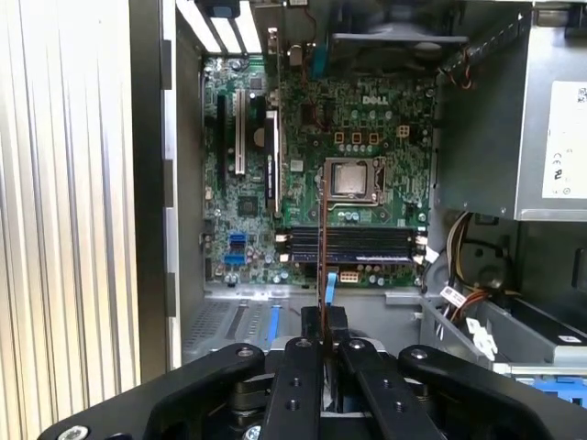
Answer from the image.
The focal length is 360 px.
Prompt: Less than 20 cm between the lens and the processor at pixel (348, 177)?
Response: No.

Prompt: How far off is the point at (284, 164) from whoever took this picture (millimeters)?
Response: 388

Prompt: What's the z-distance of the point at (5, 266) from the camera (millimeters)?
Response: 425

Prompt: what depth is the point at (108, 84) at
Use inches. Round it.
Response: 15

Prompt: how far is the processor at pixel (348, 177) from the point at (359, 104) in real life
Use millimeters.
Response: 77

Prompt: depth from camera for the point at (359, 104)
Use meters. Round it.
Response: 0.38

